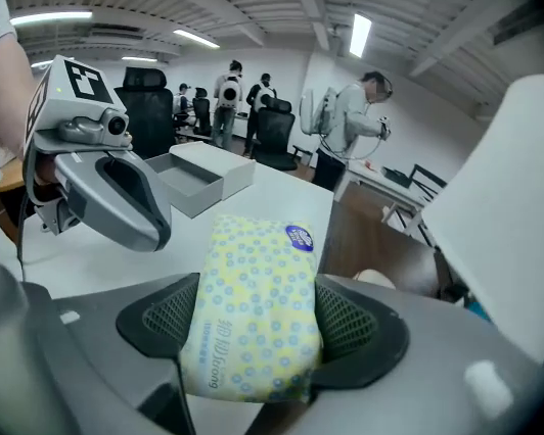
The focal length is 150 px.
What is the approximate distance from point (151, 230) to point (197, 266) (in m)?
0.166

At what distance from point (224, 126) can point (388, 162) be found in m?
3.680

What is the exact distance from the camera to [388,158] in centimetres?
295.8

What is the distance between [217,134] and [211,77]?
237.2cm

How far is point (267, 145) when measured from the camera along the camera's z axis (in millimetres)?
1911

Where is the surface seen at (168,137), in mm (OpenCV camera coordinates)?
(-805, -620, 946)

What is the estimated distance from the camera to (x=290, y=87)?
9.687ft

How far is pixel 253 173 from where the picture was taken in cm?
46.6

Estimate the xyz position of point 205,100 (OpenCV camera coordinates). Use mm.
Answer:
(-1128, -2023, 2070)

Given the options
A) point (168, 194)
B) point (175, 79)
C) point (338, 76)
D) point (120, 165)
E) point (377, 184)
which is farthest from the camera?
point (175, 79)

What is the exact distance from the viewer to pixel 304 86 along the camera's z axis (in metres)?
2.818

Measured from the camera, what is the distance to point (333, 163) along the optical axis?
1.246m

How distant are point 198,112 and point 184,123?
0.863m

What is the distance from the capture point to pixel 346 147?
115.3 centimetres

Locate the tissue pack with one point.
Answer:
[256,300]

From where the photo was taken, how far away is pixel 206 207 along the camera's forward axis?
334 mm

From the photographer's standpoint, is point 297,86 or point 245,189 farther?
point 297,86

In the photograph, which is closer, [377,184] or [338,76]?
[377,184]
